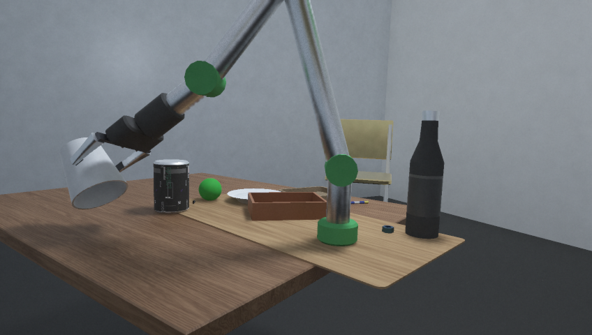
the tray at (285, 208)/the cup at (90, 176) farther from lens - the tray
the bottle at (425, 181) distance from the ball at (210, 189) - 0.504 m
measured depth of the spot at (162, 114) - 0.598 m
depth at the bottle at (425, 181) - 0.658 m
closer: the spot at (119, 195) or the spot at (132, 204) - the spot at (119, 195)
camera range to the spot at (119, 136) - 0.590 m
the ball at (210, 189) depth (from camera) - 0.900 m
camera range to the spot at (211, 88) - 0.582 m
